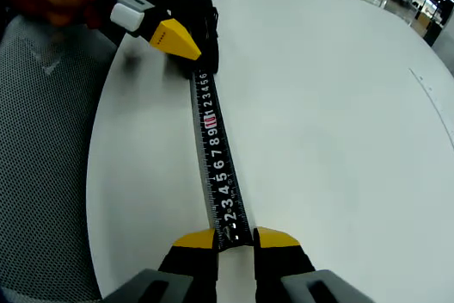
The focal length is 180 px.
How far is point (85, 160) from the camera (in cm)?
15.8
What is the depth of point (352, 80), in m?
0.199
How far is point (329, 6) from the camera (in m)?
0.327
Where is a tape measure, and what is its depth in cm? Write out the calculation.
Pixel: (220, 184)
Endpoints: (200, 163), (231, 155)
Size in the image = √((231 − 200)² + (163 − 155)²) = 32 px
Physical size ≈ 2.4 cm
Depth = focal length × physical size ÷ size in the image = 180 × 2.4 ÷ 32 = 13.5 cm
